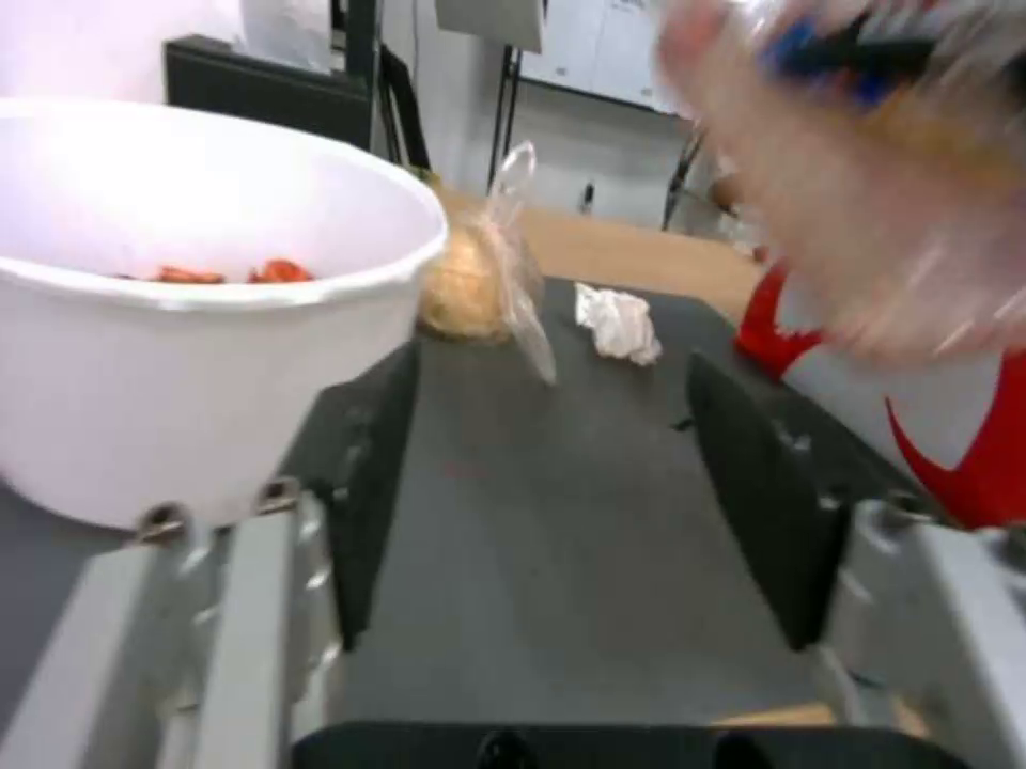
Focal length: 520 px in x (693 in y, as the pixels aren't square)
Q1. How far does the tissue extend at its longest? Measure in meters.
A1. 0.065 m

Q2. what's the real distance the tissue to the takeout bag
Measure in meters.
A2. 0.236 m

